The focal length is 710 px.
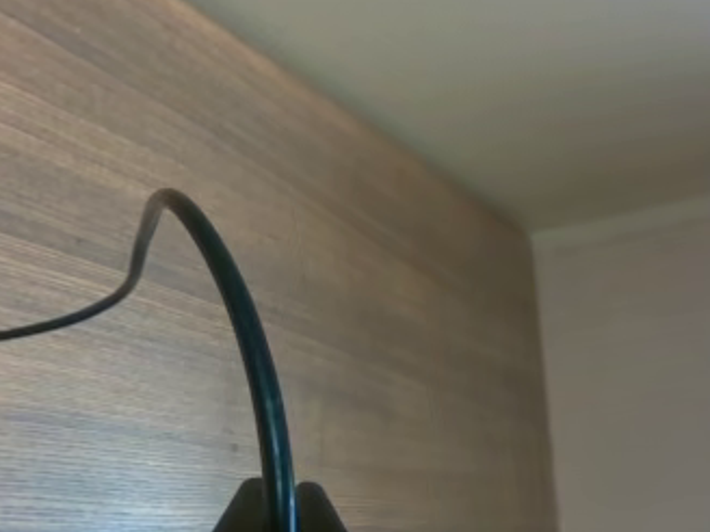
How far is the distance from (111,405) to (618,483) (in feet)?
2.216

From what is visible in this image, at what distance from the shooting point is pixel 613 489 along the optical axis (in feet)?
2.862

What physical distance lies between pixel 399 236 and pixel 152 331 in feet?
1.102

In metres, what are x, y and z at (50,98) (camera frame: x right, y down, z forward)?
(-0.188, -0.104, 0.418)

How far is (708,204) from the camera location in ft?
2.871

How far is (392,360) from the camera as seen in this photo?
0.668 m

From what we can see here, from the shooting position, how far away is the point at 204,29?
1.790ft

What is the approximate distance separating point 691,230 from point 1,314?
791 mm

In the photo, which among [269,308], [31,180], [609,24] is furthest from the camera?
[609,24]

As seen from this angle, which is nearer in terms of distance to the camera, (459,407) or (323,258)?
(323,258)

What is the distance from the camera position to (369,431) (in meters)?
0.612

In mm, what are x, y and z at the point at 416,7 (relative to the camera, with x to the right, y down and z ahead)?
(48, -208, 570)

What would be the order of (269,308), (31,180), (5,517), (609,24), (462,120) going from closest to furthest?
1. (5,517)
2. (31,180)
3. (269,308)
4. (609,24)
5. (462,120)

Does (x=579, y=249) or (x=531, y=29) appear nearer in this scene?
(x=531, y=29)

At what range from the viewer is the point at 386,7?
1.867 ft

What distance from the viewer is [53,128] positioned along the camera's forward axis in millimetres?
415

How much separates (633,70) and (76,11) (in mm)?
479

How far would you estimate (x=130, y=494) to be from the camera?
40.7 cm

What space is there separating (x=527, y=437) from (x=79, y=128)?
2.128 feet

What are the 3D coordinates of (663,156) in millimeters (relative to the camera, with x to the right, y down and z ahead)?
(336, -120, 803)

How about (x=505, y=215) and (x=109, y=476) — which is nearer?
(x=109, y=476)

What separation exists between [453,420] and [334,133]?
1.041 feet

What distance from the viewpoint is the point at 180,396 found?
0.453m
